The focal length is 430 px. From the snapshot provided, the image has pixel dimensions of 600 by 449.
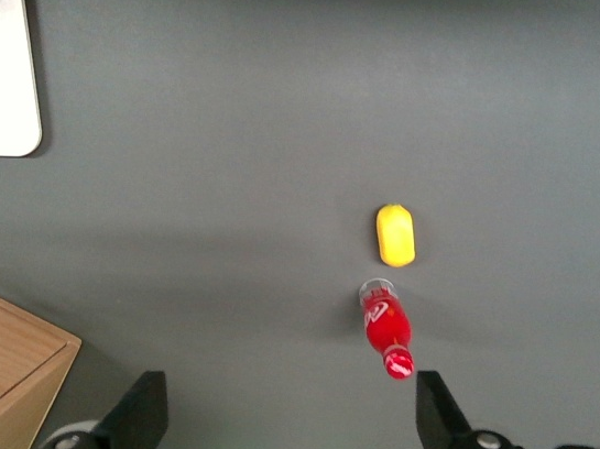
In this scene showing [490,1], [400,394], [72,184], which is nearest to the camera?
[490,1]

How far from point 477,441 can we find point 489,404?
630 mm

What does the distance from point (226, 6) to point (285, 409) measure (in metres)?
0.564

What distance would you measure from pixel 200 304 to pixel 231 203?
6.07 inches

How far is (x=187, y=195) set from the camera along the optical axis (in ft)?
1.873

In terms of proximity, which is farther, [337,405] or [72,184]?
[337,405]

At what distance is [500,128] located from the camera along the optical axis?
0.537 metres

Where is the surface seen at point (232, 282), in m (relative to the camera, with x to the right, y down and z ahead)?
(-0.094, 0.081, 0.596)

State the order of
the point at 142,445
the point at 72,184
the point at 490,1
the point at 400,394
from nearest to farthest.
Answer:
the point at 142,445 < the point at 490,1 < the point at 72,184 < the point at 400,394

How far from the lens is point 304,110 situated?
0.541m

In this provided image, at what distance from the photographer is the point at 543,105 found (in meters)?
0.529

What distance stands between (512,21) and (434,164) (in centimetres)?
19.3

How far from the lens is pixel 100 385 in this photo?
25.18 inches

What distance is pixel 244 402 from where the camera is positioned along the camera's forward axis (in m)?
0.638

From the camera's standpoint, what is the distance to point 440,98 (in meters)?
0.532

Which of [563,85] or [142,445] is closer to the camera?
[142,445]

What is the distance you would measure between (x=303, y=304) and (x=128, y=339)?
26.2 centimetres

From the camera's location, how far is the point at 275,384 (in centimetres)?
63.0

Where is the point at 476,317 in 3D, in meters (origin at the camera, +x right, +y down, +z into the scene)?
(0.252, 0.133, 0.596)

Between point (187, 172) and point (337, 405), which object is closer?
point (187, 172)

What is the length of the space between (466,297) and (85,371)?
1.869 feet

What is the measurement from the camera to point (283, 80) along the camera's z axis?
21.02 inches

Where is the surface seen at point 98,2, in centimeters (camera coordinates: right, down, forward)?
(-24.3, -26.8, 52.1)
